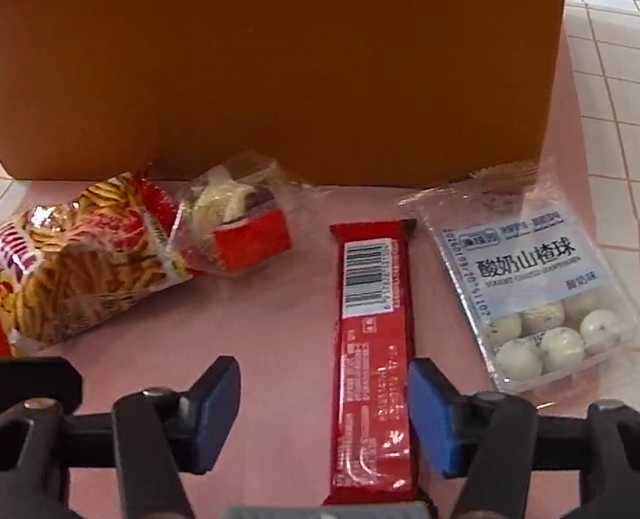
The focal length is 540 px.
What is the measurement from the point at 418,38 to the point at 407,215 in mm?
76

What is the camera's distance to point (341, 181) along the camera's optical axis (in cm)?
24.2

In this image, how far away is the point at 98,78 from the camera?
218 mm

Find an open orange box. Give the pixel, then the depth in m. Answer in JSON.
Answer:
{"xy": [275, 57], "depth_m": 0.198}

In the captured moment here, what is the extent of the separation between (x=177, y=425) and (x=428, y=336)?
0.111m

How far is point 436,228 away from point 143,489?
0.157 meters

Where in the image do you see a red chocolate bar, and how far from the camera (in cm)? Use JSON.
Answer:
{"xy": [373, 354], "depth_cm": 17.2}

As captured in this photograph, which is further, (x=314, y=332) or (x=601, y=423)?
(x=314, y=332)

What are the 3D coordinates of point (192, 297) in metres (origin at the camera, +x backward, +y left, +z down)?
(-0.215, 0.051, 0.015)

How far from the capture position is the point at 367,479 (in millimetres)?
137

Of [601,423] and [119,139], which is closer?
[601,423]

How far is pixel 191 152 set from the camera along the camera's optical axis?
24.4 centimetres

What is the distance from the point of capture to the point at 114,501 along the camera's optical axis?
16.1cm

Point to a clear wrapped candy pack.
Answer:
(238, 216)

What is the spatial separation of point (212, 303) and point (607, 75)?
26.4 centimetres

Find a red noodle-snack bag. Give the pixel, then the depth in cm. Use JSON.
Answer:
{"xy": [78, 267], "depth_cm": 18.9}

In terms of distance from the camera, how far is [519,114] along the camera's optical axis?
0.650 feet

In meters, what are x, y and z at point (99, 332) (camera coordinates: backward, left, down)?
(-0.208, 0.090, 0.030)

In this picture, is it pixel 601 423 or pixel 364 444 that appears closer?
pixel 601 423

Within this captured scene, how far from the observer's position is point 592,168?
0.238m

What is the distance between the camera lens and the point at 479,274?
0.184 meters
